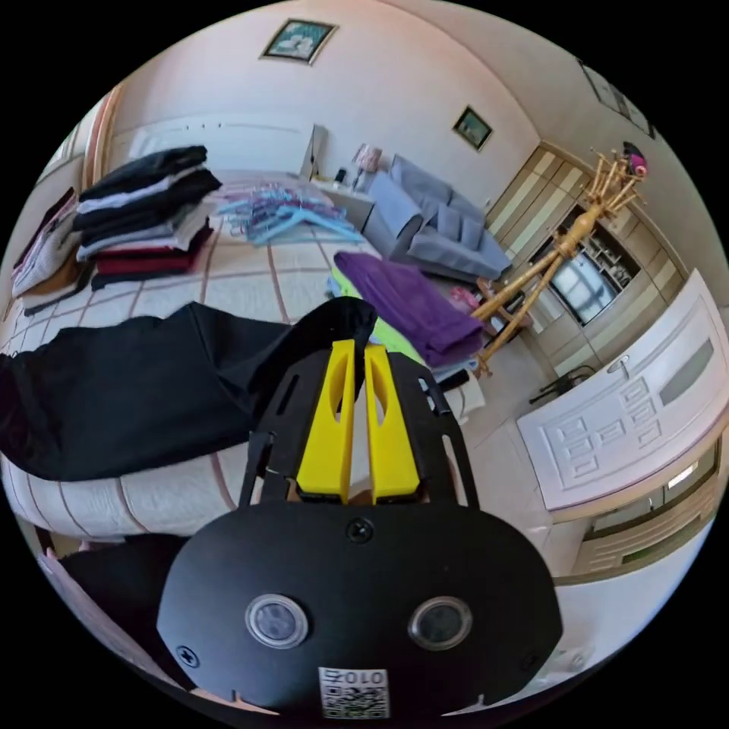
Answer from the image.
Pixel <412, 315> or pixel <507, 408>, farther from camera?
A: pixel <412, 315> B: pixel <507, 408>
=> B: pixel <507, 408>
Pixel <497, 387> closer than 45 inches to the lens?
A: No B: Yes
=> A: No
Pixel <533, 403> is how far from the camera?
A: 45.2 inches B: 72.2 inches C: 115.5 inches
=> B: 72.2 inches
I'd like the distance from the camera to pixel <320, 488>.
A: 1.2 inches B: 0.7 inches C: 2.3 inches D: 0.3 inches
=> C: 2.3 inches
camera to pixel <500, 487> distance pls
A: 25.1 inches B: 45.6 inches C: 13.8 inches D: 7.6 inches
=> B: 45.6 inches
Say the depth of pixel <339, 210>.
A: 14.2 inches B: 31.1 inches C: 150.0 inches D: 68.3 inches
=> B: 31.1 inches
